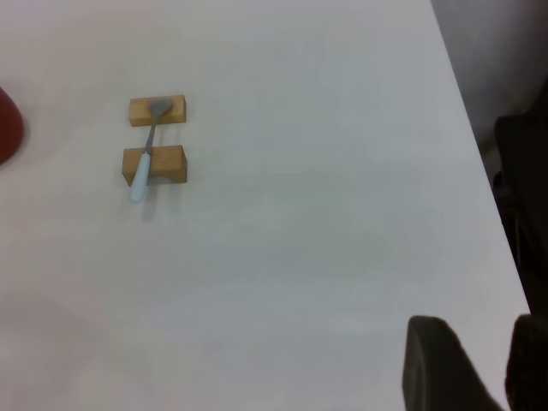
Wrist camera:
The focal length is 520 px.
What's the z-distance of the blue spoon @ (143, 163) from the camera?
I'd estimate 52.0 cm.
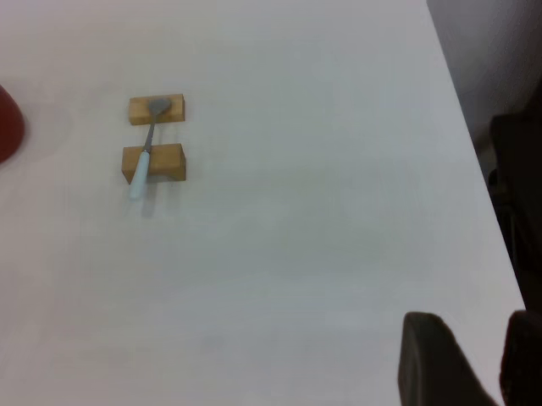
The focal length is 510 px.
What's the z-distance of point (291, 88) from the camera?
I'd estimate 61.1 cm.
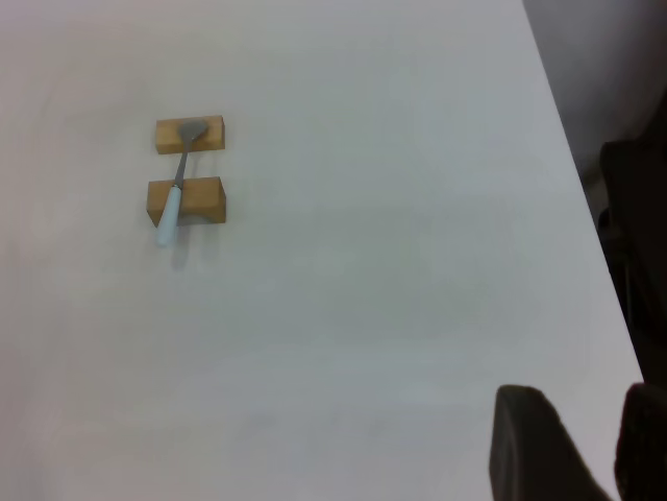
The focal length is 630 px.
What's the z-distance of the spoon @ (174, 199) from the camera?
I'd estimate 52.0 cm.
